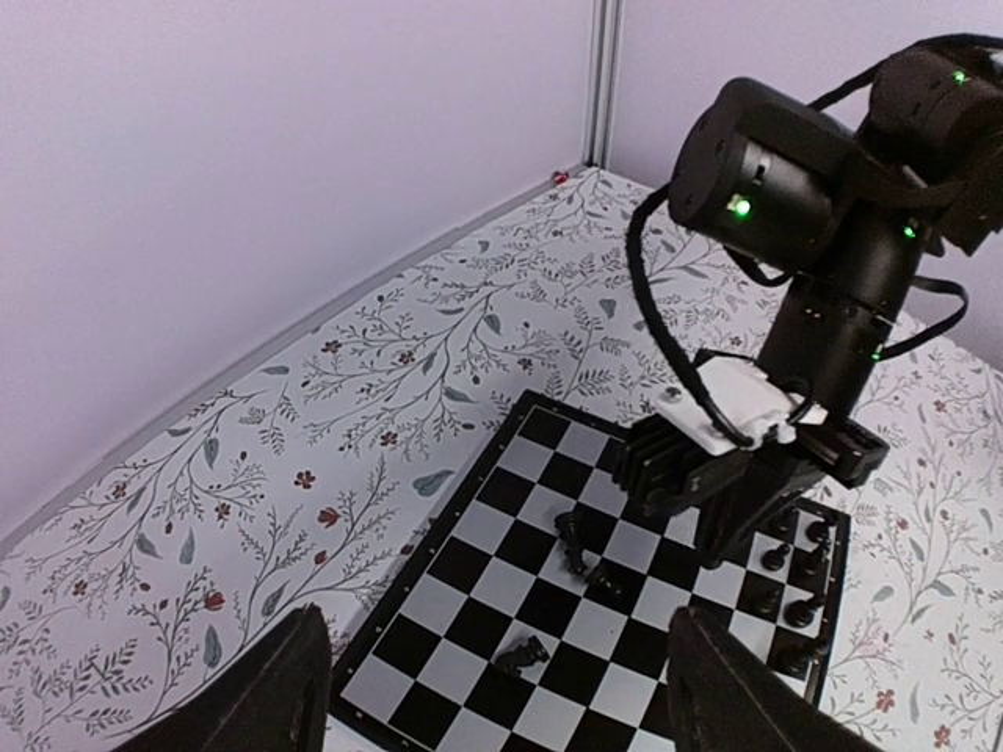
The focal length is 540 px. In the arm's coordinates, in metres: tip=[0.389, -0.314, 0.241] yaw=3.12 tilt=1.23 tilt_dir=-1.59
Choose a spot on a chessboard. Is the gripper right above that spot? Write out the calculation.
Chessboard: pixel (486, 588)
Spot straight below the gripper: (495, 738)
Gap right in the picture ≈ -0.006 m
Gap up in the picture ≈ 0.096 m
Picture right, in the arm's axes = (cos(yaw), sin(yaw)) = (cos(3.12), sin(3.12)) = (-1.000, 0.022)
Picture up, in the arm's axes = (-sin(yaw), cos(yaw)) = (-0.022, -1.000)
Move = gap right × picture right + gap up × picture up = -0.006 × (-1.000, 0.022) + 0.096 × (-0.022, -1.000) = (0.004, -0.096) m
New position = tip + move = (0.389, -0.314) + (0.004, -0.096) = (0.393, -0.410) m
Distance to move = √(0.004² + (-0.096)²) = 0.096 m
Lined up (within 0.02 m)? 0.096 ≥ 0.02, so no
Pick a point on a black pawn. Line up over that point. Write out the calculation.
Black pawn: pixel (800, 614)
Spot straight below the gripper: (495, 738)
Gap right in the picture ≈ 0.197 m
Gap up in the picture ≈ 0.058 m
Picture right, in the arm's axes = (cos(yaw), sin(yaw)) = (cos(3.12), sin(3.12)) = (-1.000, 0.022)
Picture up, in the arm's axes = (-sin(yaw), cos(yaw)) = (-0.022, -1.000)
Move = gap right × picture right + gap up × picture up = 0.197 × (-1.000, 0.022) + 0.058 × (-0.022, -1.000) = (-0.198, -0.054) m
New position = tip + move = (0.389, -0.314) + (-0.198, -0.054) = (0.191, -0.368) m
Distance to move = √((-0.198)² + (-0.054)²) = 0.205 m
Lined up before the move (within 0.02 m)? 0.205 ≥ 0.02, so no
